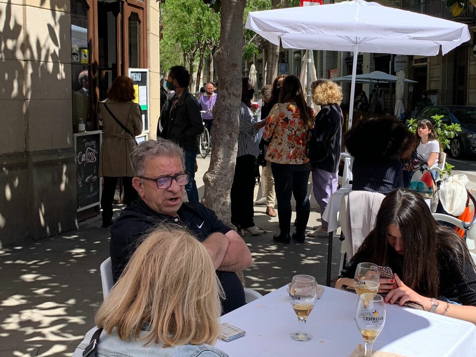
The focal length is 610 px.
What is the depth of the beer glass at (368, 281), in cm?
261.7
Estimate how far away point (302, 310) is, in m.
2.359
